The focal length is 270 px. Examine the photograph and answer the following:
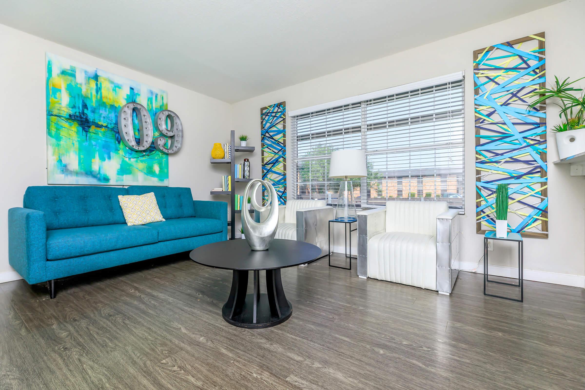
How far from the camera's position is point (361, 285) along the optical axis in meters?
2.46

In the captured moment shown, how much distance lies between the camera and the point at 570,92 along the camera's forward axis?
2.39 meters

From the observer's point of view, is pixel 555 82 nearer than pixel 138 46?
Yes

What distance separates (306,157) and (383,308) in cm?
266

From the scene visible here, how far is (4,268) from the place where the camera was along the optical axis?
2645mm

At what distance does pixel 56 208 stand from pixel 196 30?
2.28 meters

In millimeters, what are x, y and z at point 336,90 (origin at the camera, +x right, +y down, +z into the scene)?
(618, -1481, 3822)

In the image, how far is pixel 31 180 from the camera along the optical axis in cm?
280

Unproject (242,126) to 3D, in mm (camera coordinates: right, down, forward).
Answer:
(-910, -1250, 4934)

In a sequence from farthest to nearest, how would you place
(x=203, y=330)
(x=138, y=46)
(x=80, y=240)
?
(x=138, y=46) > (x=80, y=240) > (x=203, y=330)

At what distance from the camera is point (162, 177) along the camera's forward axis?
393 centimetres

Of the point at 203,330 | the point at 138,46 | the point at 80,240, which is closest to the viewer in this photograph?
the point at 203,330

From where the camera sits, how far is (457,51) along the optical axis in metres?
2.90

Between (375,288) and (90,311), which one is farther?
(375,288)

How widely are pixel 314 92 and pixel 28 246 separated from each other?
3642 mm

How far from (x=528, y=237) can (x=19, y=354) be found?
12.8 ft

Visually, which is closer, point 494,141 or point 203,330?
point 203,330

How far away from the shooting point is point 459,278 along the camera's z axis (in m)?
2.64

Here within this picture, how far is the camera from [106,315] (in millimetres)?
1863

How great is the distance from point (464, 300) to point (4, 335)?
308cm

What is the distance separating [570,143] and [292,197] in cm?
314

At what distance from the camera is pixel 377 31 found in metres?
2.80

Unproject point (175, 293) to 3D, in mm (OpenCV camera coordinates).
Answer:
(-985, 833, 2268)
